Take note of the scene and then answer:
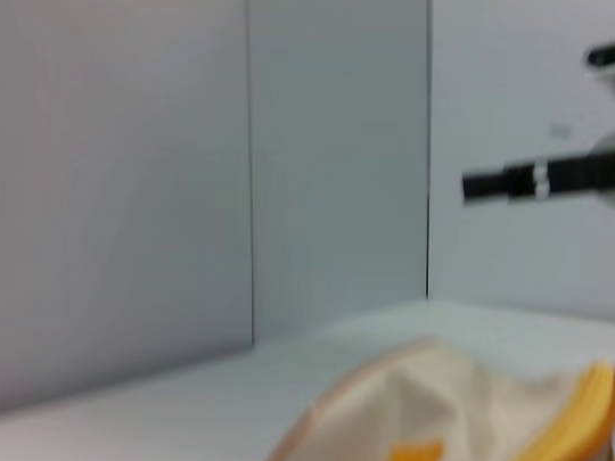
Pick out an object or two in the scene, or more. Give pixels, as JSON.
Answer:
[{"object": "bag", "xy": [436, 410]}]

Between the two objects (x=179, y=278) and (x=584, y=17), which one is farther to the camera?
(x=584, y=17)

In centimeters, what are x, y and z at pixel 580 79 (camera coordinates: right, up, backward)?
(37.8, 21.1, -98.9)

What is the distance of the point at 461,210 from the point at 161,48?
577 mm

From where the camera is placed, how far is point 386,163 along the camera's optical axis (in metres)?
1.028

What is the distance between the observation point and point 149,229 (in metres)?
0.696

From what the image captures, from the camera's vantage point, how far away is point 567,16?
993 millimetres

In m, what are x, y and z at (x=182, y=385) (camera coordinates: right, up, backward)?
(-0.122, -0.152, -0.677)

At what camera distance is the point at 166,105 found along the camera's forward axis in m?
0.707

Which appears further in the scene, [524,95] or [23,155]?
[524,95]

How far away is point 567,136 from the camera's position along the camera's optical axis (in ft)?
3.291

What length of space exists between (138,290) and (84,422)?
15.1 cm

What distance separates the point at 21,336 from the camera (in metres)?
0.597

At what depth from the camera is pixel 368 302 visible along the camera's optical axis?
3.289 ft

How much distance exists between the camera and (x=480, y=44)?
3.493 ft

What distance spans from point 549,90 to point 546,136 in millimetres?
64

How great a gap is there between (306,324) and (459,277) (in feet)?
1.054

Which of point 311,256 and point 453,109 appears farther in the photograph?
point 453,109
